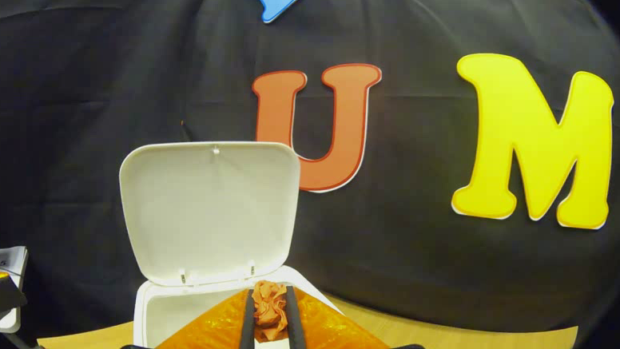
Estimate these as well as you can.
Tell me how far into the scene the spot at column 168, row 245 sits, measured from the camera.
roughly 9.6 inches
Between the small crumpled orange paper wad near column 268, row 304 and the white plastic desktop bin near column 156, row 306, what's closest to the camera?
the small crumpled orange paper wad
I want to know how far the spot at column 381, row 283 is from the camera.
roughly 19.6 inches
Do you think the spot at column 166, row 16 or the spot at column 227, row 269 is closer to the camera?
the spot at column 227, row 269
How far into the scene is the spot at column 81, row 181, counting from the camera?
roughly 24.7 inches
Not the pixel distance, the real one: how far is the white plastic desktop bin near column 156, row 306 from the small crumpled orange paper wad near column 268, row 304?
roughly 8.5 inches
